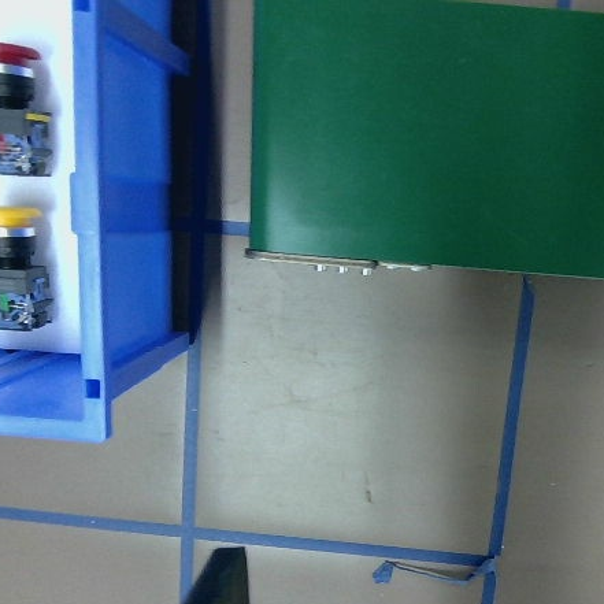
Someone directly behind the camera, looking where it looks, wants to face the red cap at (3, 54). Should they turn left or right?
Left
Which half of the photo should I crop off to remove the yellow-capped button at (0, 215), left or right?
Left
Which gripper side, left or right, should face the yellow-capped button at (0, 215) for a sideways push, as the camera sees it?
Left
